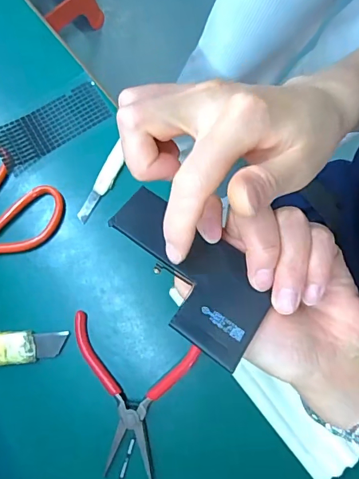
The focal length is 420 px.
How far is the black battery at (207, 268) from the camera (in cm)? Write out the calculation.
Endpoints: (109, 219), (255, 335)
Physical size: about 9.9 cm
Apparent size = sqrt((255 - 109)^2 + (335 - 219)^2) = 186 px
Distance from the camera = focal length * physical size / apparent size = 420 * 9.9 / 186 = 22.4 cm
